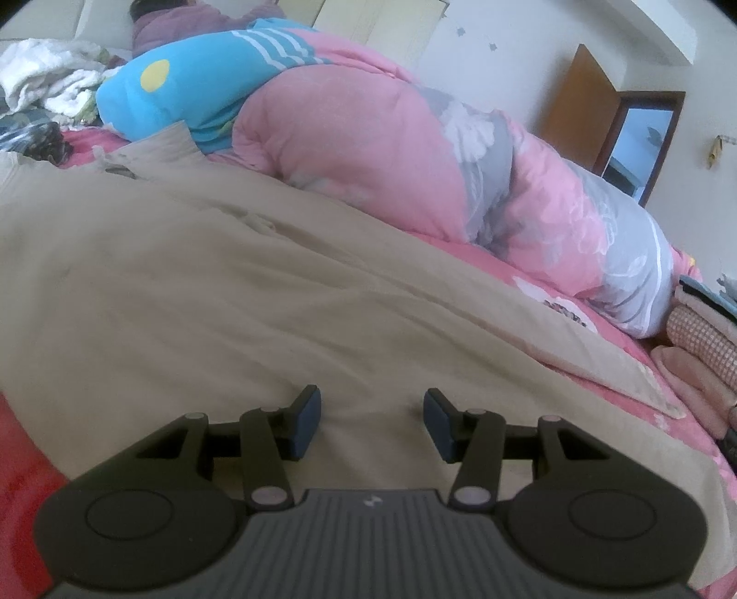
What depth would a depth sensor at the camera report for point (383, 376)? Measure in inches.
about 7.1 inches
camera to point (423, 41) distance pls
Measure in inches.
about 64.2 inches
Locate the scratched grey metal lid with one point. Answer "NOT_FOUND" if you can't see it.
NOT_FOUND
